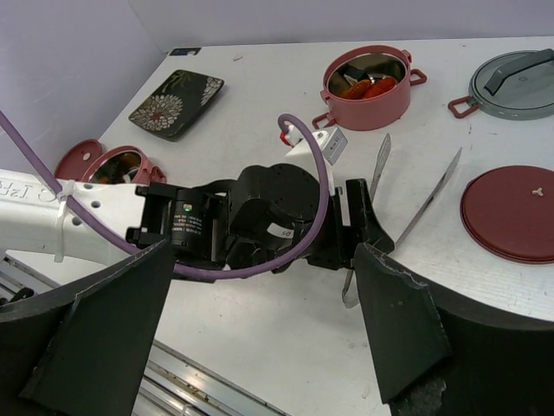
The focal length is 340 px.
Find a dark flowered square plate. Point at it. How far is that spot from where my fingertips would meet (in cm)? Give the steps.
Where the fingertips would meet: at (262, 251), depth ≈ 14.9 cm
Dark flowered square plate: at (183, 97), depth ≈ 81.2 cm
Forward = object depth − fingertip depth = 81.2 − 14.9 = 66.3 cm
Right of the fingertips ≈ -21.8 cm
Down from the fingertips ≈ -29.4 cm
Distance = √(forward² + right² + down²) = √(66.3² + (-21.8)² + (-29.4)²) = 75.7 cm
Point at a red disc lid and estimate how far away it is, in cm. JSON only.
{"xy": [80, 158], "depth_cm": 82.4}
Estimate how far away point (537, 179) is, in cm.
43.2
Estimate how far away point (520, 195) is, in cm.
42.8
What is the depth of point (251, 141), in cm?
66.6
